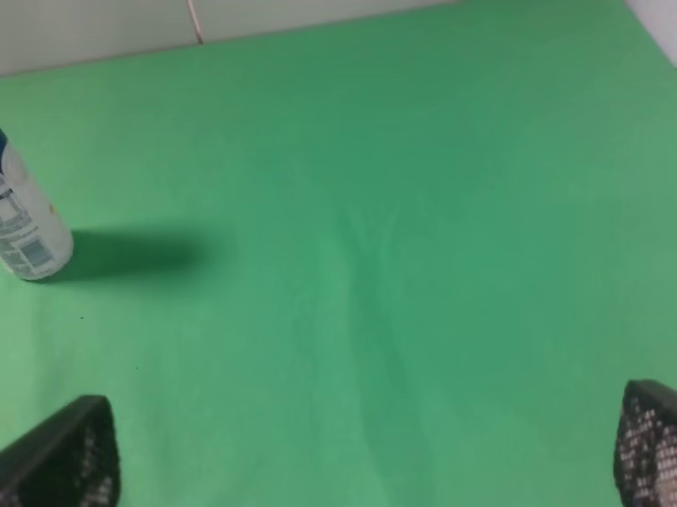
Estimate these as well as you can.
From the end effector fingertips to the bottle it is 355 millimetres.
